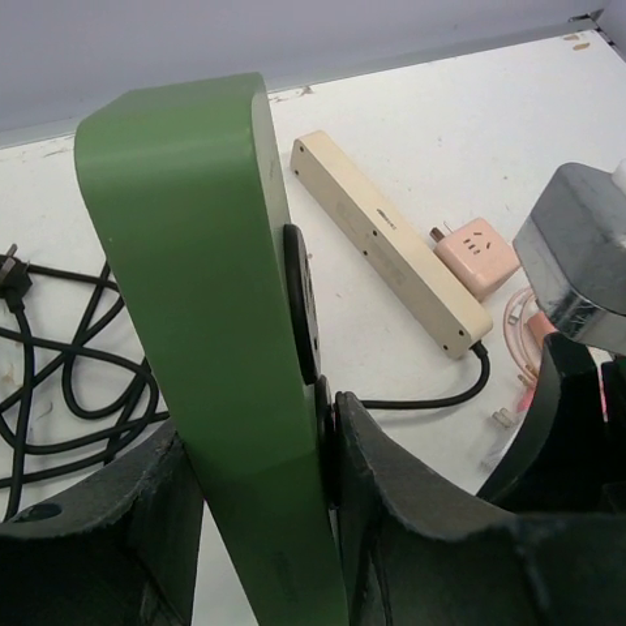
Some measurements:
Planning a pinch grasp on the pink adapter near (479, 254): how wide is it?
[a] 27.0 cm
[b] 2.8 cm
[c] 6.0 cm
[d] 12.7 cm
c
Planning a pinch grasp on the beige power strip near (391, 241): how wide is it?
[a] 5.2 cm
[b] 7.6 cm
a
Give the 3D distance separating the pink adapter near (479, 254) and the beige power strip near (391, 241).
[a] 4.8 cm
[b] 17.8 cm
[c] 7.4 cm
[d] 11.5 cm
c
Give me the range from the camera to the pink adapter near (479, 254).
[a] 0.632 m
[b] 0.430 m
b
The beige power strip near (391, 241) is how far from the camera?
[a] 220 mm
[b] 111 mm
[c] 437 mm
c
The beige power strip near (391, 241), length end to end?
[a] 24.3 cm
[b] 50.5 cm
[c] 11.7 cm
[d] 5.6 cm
a
